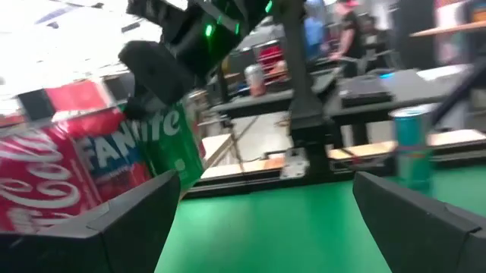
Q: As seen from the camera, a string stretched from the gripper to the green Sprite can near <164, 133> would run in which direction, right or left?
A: left
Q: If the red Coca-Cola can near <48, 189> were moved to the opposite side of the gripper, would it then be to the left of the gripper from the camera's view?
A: no
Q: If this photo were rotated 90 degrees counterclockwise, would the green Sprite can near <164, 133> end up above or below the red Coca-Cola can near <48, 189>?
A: above
